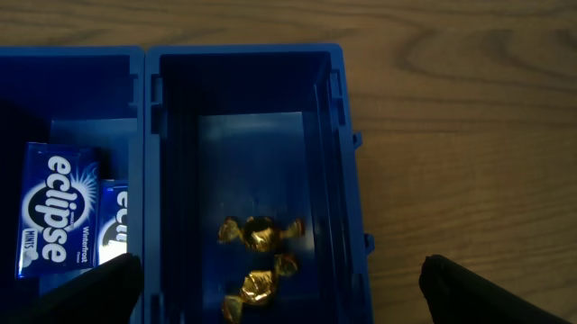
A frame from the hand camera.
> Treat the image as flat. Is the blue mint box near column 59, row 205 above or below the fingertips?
above
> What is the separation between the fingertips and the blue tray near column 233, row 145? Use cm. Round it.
14cm
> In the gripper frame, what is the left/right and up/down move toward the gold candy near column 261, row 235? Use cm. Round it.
2cm left and 6cm down
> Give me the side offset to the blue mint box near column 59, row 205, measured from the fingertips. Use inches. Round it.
5in left
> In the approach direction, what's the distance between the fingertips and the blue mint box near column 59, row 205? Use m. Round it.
0.07m
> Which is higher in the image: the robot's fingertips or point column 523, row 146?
point column 523, row 146
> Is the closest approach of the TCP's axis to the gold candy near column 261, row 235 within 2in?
no
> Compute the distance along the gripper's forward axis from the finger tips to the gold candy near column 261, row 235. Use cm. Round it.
8cm
